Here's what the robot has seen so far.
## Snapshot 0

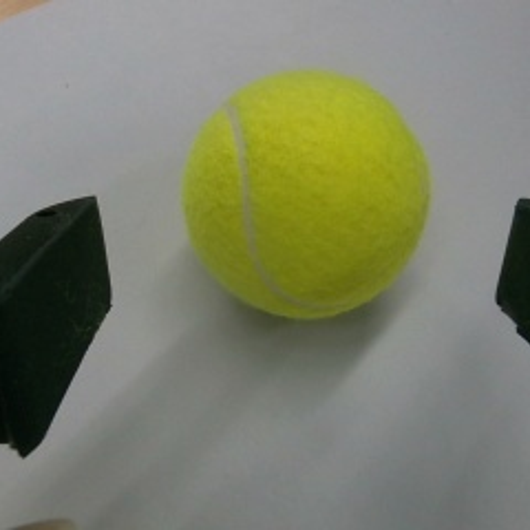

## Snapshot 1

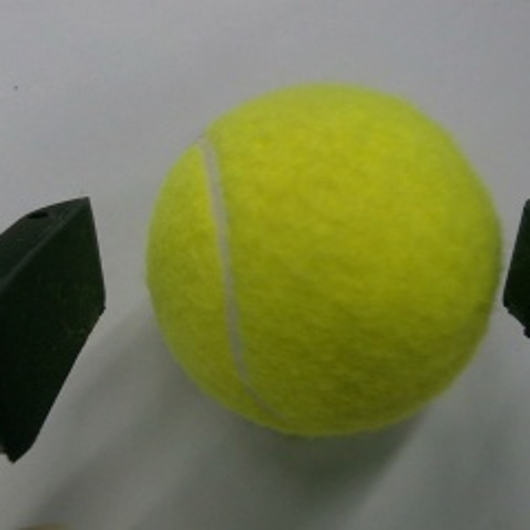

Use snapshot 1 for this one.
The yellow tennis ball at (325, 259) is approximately 6 cm in width.
